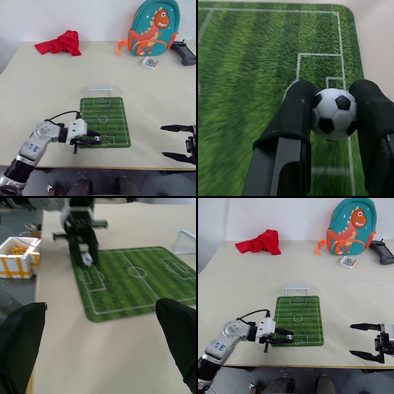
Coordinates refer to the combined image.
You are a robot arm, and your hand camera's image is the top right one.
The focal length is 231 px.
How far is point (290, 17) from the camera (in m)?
0.190
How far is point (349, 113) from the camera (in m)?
0.085
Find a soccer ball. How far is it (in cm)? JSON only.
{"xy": [333, 112], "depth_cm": 8.4}
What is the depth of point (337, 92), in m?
0.091
